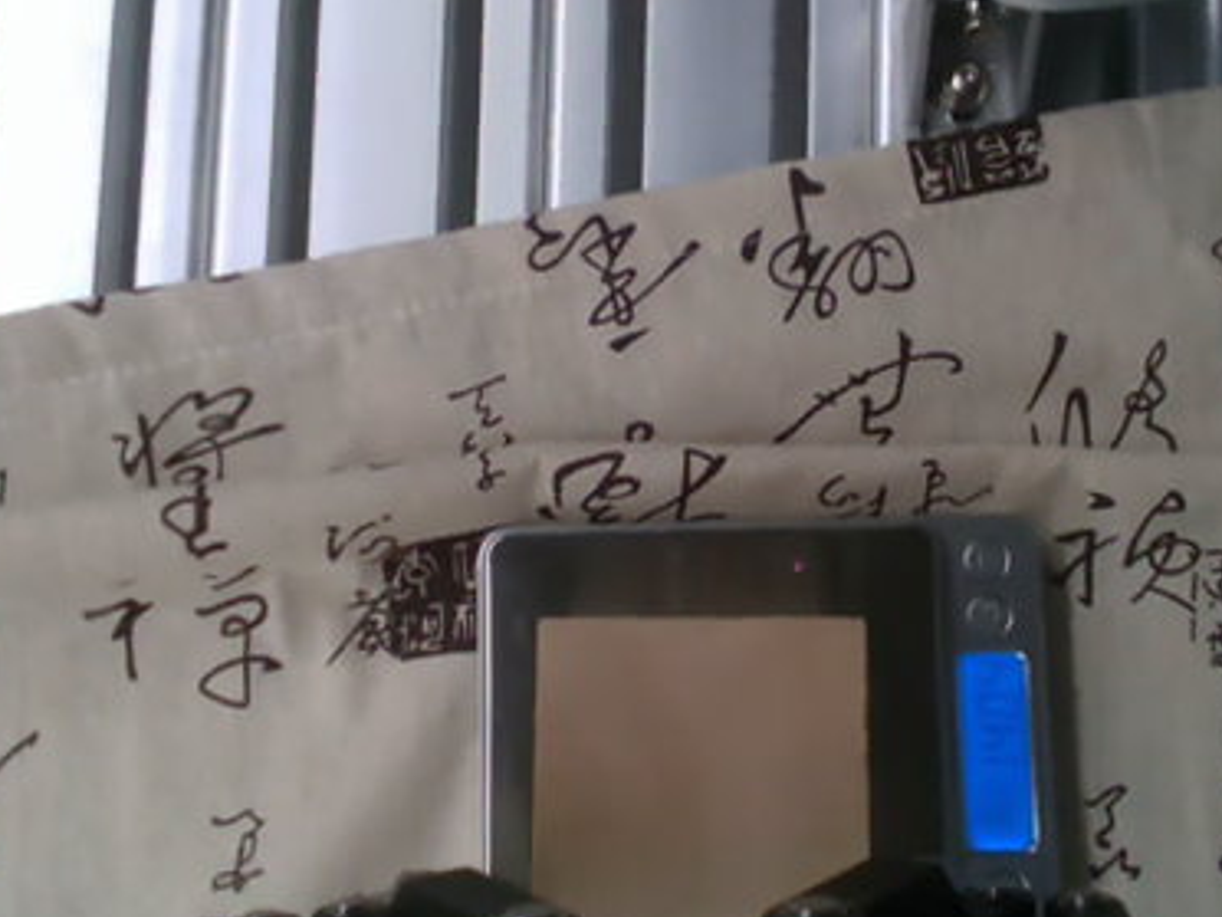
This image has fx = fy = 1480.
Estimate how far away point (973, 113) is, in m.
0.349
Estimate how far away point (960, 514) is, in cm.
33.3
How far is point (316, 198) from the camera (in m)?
0.349
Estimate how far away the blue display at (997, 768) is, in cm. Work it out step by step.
True size: about 4.2 cm
Endpoints: (990, 657), (1003, 854)
Size in the image = sqrt((1003 - 990)^2 + (854 - 657)^2) = 197 px
Depth = focal length * true size / size in the image = 1480 * 4.2 / 197 = 31.6 cm
